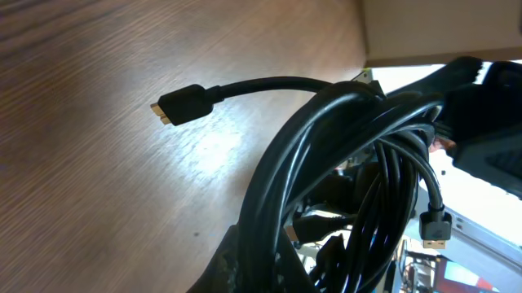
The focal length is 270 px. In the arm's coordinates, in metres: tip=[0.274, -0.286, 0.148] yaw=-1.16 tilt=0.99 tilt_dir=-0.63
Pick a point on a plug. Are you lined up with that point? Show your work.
Plug: pixel (182, 106)
Where the gripper would land if lowered vertically: (84, 187)
Gap right in the image ≈ 0.013 m
Gap up in the image ≈ 0.054 m
Image right, in the arm's axes = (cos(yaw), sin(yaw)) = (cos(-1.16), sin(-1.16)) = (0.399, -0.917)
Image up, in the arm's axes = (-sin(yaw), cos(yaw)) = (0.917, 0.399)
Move = gap right × image right + gap up × image up = 0.013 × (0.399, -0.917) + 0.054 × (0.917, 0.399) = (0.055, 0.010) m
Target = tip + move = (0.274, -0.286) + (0.055, 0.010) = (0.329, -0.276) m
Length of the move = √(0.055² + 0.010²) = 0.056 m
Lined up (within 0.02 m)? 0.056 ≥ 0.02, so no
